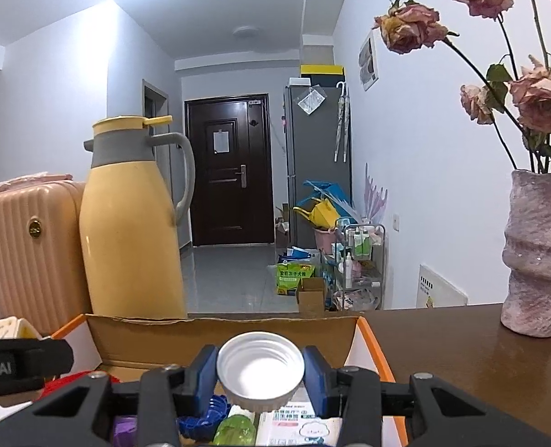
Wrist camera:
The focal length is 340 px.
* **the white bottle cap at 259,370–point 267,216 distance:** 4.6 metres.
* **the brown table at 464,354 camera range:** 0.4 metres.
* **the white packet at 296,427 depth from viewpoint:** 0.2 metres.
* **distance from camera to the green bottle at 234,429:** 0.2 metres.
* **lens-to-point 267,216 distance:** 4.7 metres.
